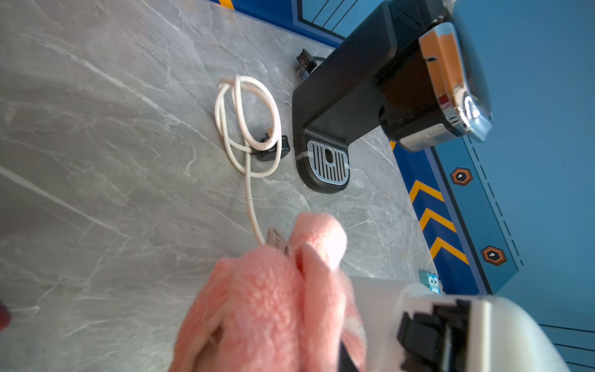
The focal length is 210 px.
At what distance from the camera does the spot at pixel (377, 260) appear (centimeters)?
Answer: 41.8 centimeters
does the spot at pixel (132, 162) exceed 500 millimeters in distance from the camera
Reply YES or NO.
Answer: NO
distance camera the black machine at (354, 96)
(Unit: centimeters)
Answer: 29.2 centimeters
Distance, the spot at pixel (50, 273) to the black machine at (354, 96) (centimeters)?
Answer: 35.8 centimeters
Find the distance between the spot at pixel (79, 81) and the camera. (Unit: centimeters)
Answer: 21.3 centimeters
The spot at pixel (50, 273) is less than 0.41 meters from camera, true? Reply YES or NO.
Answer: YES
